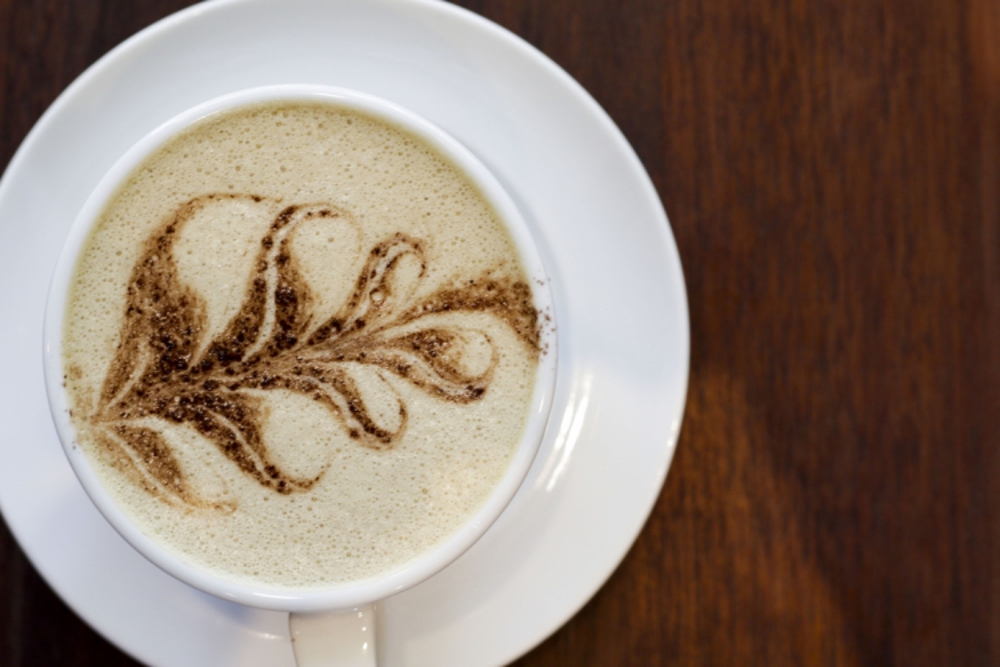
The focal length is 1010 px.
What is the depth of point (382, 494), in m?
0.184
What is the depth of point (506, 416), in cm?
18.5
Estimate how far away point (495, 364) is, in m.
0.184
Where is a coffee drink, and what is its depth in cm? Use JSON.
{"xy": [299, 346], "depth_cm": 18.2}
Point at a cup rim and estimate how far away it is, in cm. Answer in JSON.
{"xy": [407, 568], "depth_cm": 18.2}
